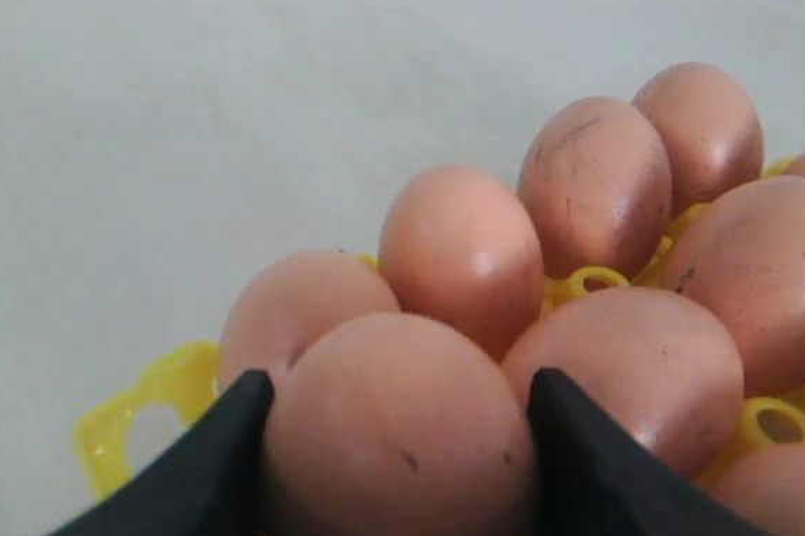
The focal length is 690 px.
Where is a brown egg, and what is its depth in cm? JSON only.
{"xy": [403, 488], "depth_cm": 8.8}
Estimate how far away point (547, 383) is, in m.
0.114
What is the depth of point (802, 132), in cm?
31.9
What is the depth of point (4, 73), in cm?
34.1
